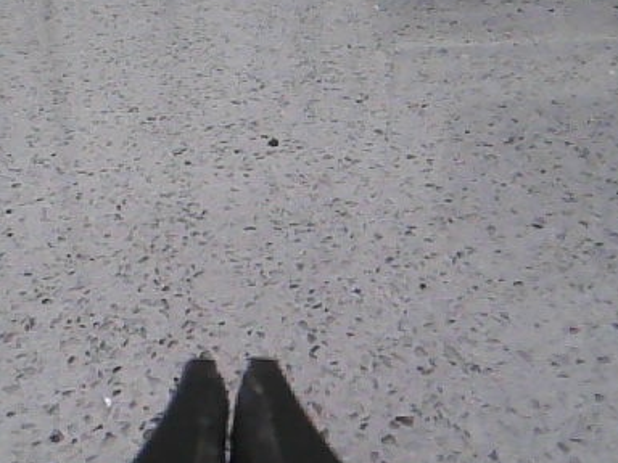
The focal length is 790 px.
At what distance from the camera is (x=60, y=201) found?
229 millimetres

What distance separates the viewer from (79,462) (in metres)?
0.16

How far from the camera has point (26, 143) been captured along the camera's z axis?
254mm

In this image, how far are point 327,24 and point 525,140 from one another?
11.2 centimetres

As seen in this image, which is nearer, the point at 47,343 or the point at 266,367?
the point at 266,367

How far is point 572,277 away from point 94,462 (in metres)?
0.12

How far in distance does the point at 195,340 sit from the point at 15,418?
0.143ft

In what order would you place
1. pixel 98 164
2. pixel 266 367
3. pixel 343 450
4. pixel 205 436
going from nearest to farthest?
pixel 205 436 → pixel 266 367 → pixel 343 450 → pixel 98 164

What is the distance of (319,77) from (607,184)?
0.11m

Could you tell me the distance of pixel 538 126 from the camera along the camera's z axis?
269 mm

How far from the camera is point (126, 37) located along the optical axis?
323 mm

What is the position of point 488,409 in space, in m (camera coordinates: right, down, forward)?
(0.037, 0.037, 0.175)

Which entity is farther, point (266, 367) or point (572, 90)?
point (572, 90)

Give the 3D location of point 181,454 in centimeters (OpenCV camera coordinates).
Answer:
(-1.4, 2.4, 8.5)

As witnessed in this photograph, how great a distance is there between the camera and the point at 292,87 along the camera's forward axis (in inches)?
11.41

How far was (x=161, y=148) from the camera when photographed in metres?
0.25

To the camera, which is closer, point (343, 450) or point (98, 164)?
point (343, 450)

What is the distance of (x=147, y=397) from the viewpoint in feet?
0.57

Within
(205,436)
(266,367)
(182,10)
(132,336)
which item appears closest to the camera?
(205,436)

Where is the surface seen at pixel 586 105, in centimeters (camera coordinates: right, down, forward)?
(9.4, -4.3, 28.1)

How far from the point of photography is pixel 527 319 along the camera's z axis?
0.20m
